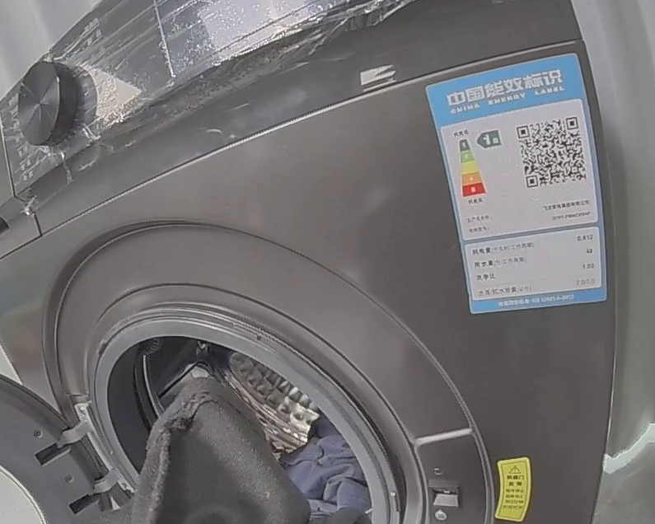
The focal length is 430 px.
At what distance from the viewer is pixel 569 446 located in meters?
0.22

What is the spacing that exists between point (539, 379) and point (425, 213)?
10.5 centimetres

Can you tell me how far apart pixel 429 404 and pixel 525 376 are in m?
0.06

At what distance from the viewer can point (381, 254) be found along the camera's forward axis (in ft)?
0.74

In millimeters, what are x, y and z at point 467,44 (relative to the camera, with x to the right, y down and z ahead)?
(62, -94, 181)

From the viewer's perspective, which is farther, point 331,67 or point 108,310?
point 108,310

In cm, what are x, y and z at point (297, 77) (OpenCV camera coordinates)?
(-1.2, -9.0, 20.7)

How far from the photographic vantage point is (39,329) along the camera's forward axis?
0.37m

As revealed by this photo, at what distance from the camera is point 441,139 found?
0.20 m

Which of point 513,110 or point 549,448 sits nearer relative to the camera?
point 513,110

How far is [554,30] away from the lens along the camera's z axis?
0.17 m

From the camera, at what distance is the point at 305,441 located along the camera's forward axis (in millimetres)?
652

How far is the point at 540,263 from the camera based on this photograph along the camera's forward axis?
0.20m

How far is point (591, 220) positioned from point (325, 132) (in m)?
0.13

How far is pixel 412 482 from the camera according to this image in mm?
279

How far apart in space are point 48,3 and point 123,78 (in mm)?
948

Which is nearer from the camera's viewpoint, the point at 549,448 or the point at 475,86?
the point at 475,86
